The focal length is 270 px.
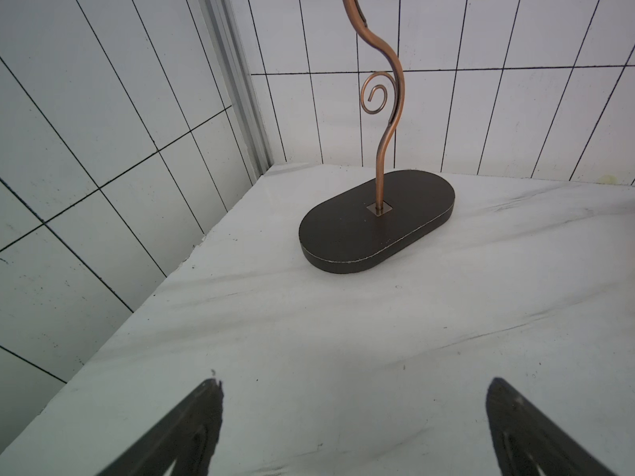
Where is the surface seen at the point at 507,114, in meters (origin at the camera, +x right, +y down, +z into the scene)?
(0.262, -0.160, 0.342)

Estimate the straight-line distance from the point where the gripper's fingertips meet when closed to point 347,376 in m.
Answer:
0.130

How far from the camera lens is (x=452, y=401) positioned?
0.186 meters

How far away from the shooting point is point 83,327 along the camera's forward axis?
302 mm

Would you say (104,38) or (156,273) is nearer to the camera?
(104,38)

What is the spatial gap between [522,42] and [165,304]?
49.1 centimetres

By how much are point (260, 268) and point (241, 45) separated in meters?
0.340

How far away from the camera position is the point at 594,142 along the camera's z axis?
12.57 inches

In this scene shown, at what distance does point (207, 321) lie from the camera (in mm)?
272

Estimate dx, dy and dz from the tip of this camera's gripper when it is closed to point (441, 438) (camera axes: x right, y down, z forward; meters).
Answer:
(0.073, 0.077, 0.079)

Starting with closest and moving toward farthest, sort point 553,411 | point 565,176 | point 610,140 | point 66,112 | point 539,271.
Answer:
point 553,411 < point 539,271 < point 66,112 < point 610,140 < point 565,176

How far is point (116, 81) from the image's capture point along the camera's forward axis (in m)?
0.310

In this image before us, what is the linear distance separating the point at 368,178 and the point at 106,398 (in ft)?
1.222

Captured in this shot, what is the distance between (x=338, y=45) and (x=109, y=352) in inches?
16.97

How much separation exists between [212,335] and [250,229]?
0.139 meters

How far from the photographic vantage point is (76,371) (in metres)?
0.298

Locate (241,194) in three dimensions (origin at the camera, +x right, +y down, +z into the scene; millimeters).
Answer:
(-135, -74, 507)

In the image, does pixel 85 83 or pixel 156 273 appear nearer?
pixel 85 83

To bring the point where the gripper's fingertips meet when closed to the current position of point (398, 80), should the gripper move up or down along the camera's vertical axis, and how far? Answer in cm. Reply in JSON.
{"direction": "up", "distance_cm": 19.6}

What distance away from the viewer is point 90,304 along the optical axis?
1.007ft

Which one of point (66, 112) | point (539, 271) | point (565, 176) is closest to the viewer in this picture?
point (539, 271)

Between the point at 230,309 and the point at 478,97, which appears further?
the point at 478,97

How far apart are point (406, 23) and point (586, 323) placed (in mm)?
369

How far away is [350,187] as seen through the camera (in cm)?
40.6

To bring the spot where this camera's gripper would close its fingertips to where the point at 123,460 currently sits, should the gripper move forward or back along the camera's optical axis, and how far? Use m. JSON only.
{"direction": "back", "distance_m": 0.027}

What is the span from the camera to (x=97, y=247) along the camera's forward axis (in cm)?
31.0

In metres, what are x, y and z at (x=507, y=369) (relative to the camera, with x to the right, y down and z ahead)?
(0.148, 0.096, 0.193)
